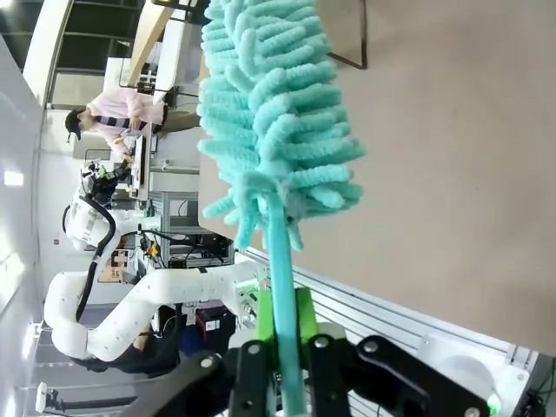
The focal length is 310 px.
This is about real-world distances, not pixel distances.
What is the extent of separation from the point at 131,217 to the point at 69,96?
434.5 cm

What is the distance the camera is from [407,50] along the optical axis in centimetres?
41.8

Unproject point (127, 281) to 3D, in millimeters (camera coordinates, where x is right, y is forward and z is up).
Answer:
(-1564, 2925, -696)

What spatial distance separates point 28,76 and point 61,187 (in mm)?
2231

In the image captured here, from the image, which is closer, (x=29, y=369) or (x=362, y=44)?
(x=362, y=44)

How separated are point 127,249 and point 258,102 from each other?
3333 millimetres

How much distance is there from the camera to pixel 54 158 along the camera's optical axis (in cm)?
471.8

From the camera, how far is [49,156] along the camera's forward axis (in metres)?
4.660

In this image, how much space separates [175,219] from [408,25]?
250.8cm

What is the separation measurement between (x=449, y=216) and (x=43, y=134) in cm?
634.4

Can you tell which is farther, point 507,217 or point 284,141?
point 507,217

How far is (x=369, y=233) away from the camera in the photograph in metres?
0.503

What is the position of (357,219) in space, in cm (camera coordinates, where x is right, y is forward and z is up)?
(13.6, 52.5, -1.0)

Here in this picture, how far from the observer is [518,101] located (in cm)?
28.4

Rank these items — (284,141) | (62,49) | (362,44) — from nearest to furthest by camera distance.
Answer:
(284,141) < (362,44) < (62,49)

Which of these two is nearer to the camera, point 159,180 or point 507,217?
point 507,217

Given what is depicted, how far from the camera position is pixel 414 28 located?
0.400 metres

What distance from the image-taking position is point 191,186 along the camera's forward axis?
3.776 meters

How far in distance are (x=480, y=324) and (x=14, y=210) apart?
4.916m

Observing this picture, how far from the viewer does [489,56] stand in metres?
0.307

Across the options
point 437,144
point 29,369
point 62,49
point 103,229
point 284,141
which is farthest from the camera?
point 62,49

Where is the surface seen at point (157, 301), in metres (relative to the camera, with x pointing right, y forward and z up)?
(-0.368, 0.880, -0.266)

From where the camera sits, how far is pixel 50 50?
397.9 cm
